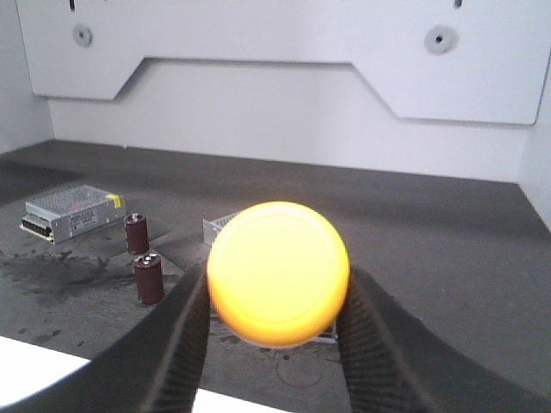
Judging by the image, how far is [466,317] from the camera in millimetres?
481

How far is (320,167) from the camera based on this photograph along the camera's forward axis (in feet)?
3.320

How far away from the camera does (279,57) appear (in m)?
0.950

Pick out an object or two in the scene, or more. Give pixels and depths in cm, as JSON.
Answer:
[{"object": "yellow-capped push-button switch", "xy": [278, 271], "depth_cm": 11.3}]

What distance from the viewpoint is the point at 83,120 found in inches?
47.42

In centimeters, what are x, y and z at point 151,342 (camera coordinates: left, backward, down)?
(2.3, -7.9, 2.8)

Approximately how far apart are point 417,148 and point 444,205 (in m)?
0.204

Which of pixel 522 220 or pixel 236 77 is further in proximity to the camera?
pixel 236 77

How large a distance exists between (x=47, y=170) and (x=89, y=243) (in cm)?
42.2

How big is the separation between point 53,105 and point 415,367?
1346 millimetres

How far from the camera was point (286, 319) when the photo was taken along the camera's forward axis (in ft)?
0.353

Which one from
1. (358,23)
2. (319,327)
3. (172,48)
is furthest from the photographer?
(172,48)

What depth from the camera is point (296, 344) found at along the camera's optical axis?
11.1 cm

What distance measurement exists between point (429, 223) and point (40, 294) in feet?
1.917

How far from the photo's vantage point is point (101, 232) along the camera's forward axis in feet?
2.216

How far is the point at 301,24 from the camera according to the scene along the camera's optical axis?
35.83 inches

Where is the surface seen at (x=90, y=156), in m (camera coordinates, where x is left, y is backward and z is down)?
(0.466, -1.086, -0.092)

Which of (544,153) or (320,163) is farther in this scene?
(320,163)
